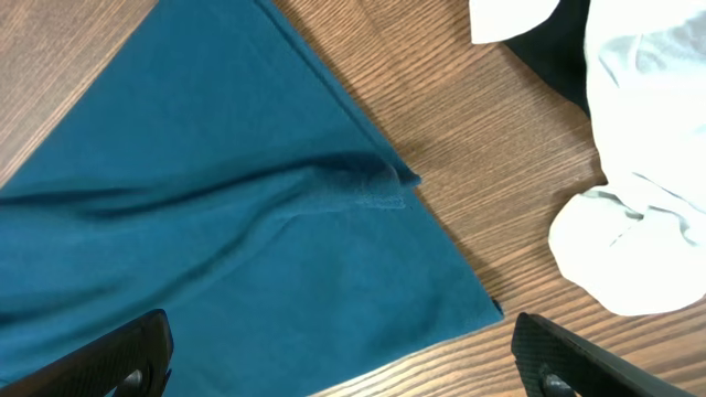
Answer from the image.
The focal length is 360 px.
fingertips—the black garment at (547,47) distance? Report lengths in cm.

approximately 18.3 cm

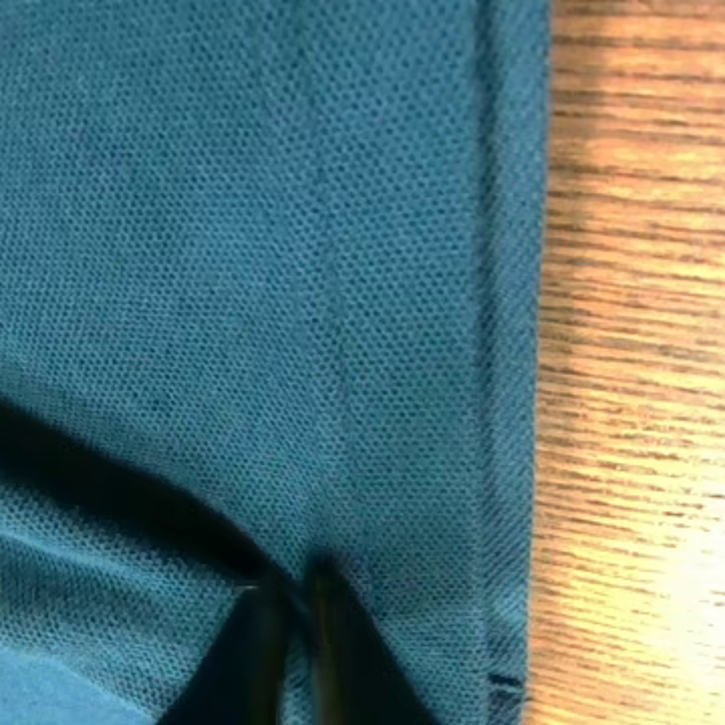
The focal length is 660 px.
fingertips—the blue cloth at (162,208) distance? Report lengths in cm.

approximately 5.9 cm

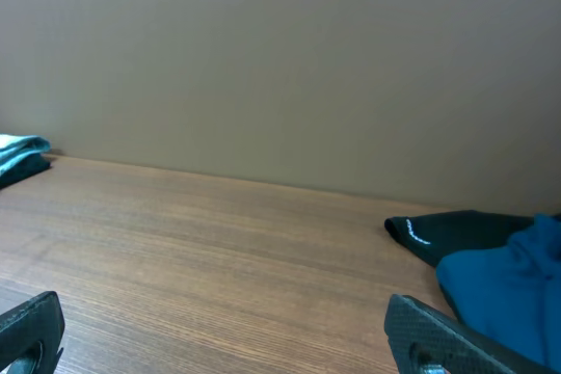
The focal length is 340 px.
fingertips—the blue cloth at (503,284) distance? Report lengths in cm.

approximately 40.8 cm

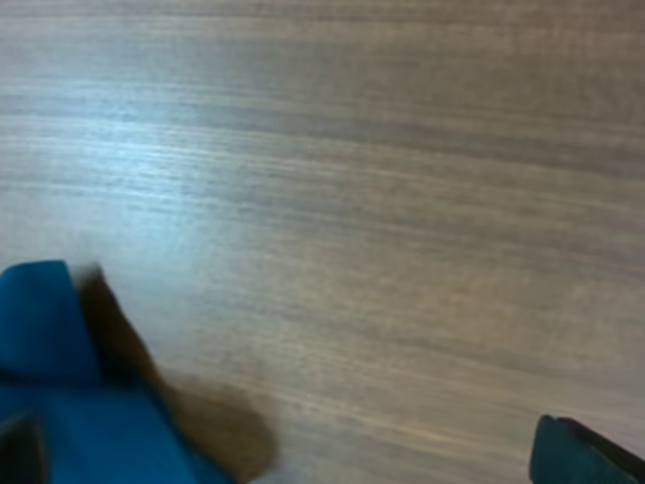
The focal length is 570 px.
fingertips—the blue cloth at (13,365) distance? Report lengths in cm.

approximately 26.9 cm

